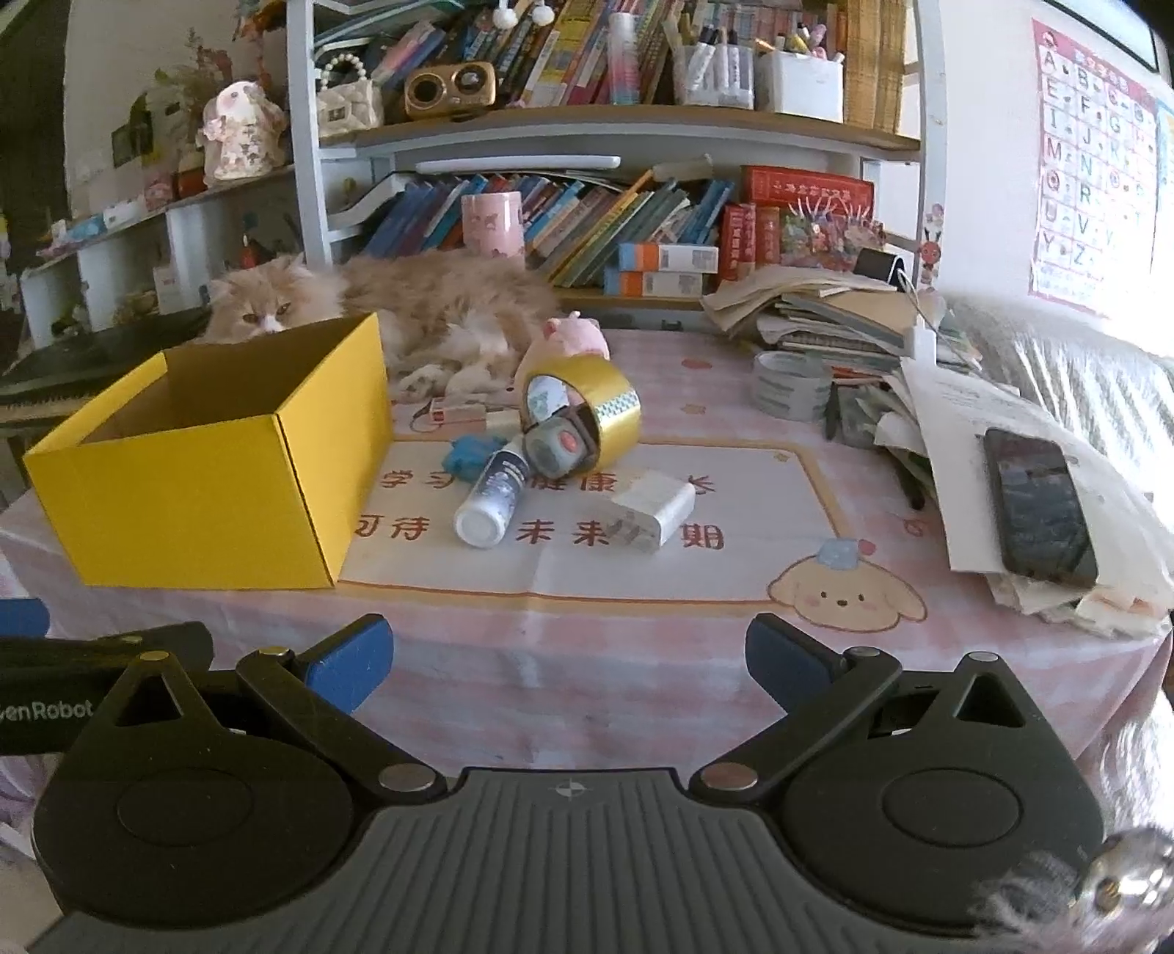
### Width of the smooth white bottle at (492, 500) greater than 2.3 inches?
No

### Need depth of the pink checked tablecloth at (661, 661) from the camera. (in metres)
Estimated at 0.266 metres.

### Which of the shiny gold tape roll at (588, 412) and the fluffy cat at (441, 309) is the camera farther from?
The fluffy cat is further away.

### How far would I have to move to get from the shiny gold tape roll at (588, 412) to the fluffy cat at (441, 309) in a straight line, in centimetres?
Roughly 30.5 centimetres in a straight line.

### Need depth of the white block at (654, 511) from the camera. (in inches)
The camera is 13.0 inches from the white block at (654, 511).

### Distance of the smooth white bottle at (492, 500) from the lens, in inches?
The camera is 13.4 inches from the smooth white bottle at (492, 500).

